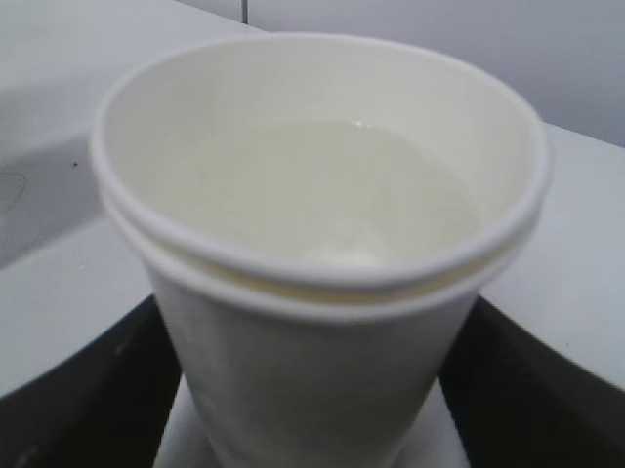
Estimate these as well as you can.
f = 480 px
Input: From this vantage point, how far off is the spot at (602, 264)? Answer in cm. Leave out the unit.
Output: 17.4
Input: Assess if the spot at (80, 341) is at a larger distance from the camera than the spot at (330, 15). Reply YES or NO.
Output: NO
Input: Is the spot at (580, 289) more remote from the camera than the spot at (79, 177)? Reply YES or NO.
Output: NO
Input: Let me know whether the spot at (121, 434) is farther from the camera than 4 centimetres. Reply YES or NO.
Output: YES
Input: distance the spot at (121, 434) and the spot at (330, 15)
Answer in cm. Leave out the unit.
Output: 34.1
Input: Would the spot at (113, 413) be more than 10 centimetres from the camera in this shot? Reply YES or NO.
Output: NO
Input: Calculate the distance from the spot at (602, 264) to the spot at (80, 341). Answer in cm. Leave out the unit.
Output: 17.6
